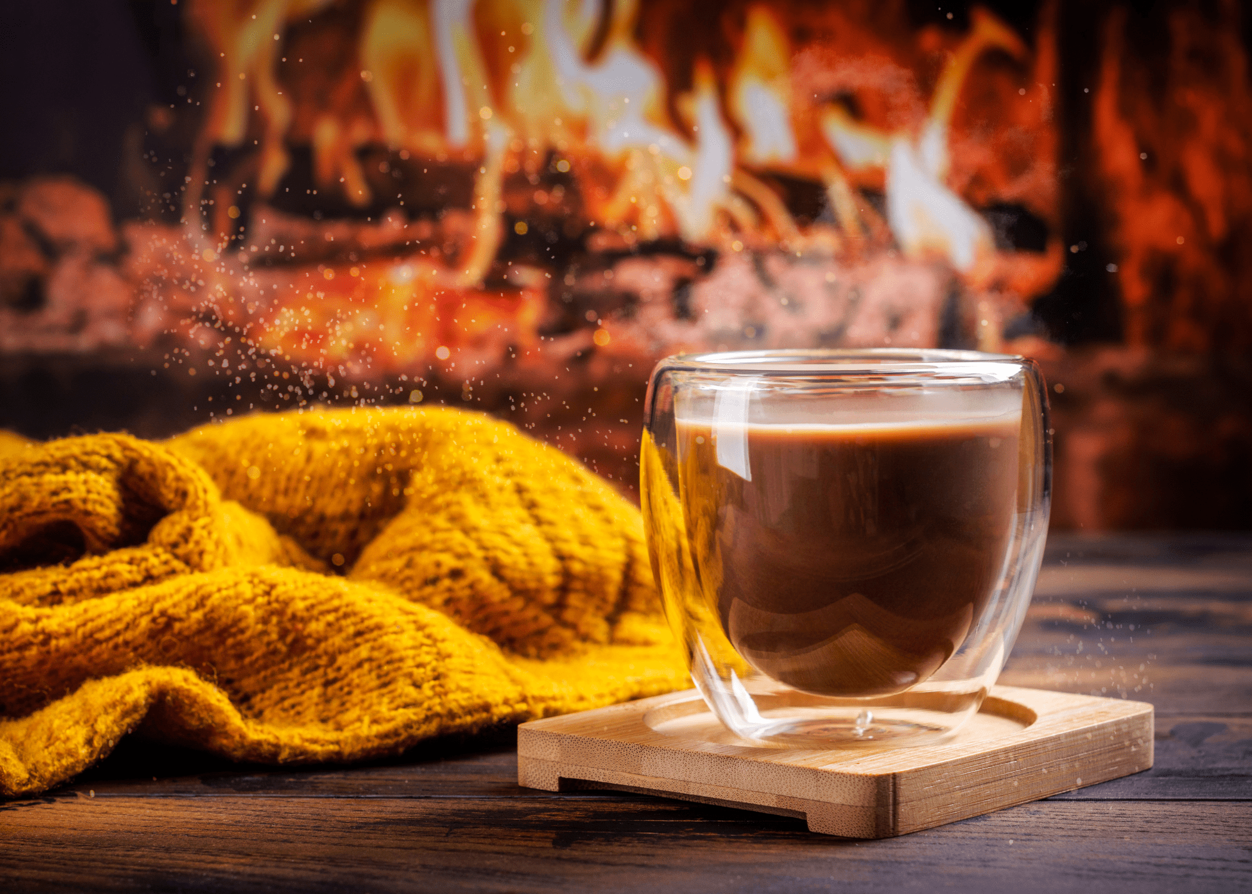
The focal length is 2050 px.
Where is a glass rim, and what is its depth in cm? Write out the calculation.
Location: (842, 361)
Opposite edges: (656, 366), (1029, 361)
Size in pixels = sqrt((1029 - 656)^2 + (366 - 361)^2) = 373 px
Physical size ≈ 8.5 cm
Distance from the camera = focal length * physical size / size in pixels = 2050 * 8.5 / 373 = 46.7 cm
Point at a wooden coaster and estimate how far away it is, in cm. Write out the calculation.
Location: (848, 776)
Opposite edges: (517, 761), (1148, 756)
Size in pixels = sqrt((1148 - 517)^2 + (761 - 756)^2) = 631 px
Physical size ≈ 13.4 cm
Distance from the camera = focal length * physical size / size in pixels = 2050 * 13.4 / 631 = 43.5 cm
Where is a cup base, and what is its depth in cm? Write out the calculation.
Location: (844, 729)
Opposite edges: (744, 729), (954, 731)
Size in pixels = sqrt((954 - 744)^2 + (731 - 729)^2) = 210 px
Physical size ≈ 4.6 cm
Distance from the camera = focal length * physical size / size in pixels = 2050 * 4.6 / 210 = 44.9 cm
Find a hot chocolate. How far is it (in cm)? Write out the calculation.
Location: (850, 542)
Opposite edges: (693, 550), (1010, 532)
Size in pixels = sqrt((1010 - 693)^2 + (550 - 532)^2) = 318 px
Physical size ≈ 6.7 cm
Distance from the camera = focal length * physical size / size in pixels = 2050 * 6.7 / 318 = 43.2 cm
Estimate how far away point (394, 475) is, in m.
0.576
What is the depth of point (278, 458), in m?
0.577
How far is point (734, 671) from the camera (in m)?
0.447
